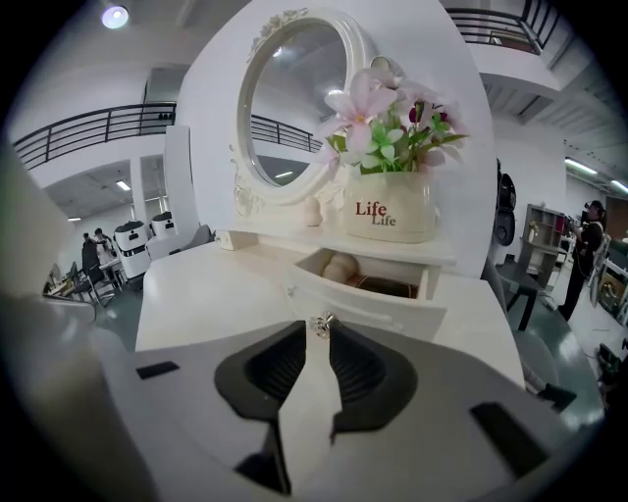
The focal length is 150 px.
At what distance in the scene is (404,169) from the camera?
13.3 centimetres

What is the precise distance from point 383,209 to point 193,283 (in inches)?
15.62

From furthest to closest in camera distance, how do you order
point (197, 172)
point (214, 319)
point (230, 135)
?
point (197, 172) → point (230, 135) → point (214, 319)

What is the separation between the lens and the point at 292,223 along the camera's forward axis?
36.1 centimetres

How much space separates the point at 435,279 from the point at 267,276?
0.944 feet

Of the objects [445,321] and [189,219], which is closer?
[445,321]

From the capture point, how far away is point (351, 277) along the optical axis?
0.193 meters

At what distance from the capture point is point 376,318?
0.102 meters

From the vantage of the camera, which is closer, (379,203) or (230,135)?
(379,203)

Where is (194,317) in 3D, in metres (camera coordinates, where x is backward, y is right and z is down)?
(-0.183, -0.195, 0.105)

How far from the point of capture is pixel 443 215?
0.221 m

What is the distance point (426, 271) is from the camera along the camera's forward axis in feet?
0.435

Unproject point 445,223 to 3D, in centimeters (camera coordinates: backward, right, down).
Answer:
(-22.1, 23.4, -5.1)

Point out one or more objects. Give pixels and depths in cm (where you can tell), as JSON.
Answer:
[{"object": "small metal knob", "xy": [322, 326]}, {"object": "flower pot", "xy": [389, 207], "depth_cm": 14.4}]

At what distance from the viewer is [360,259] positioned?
0.182 metres

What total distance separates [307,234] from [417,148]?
184 millimetres

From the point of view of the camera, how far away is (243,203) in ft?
1.750

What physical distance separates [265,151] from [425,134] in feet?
1.633
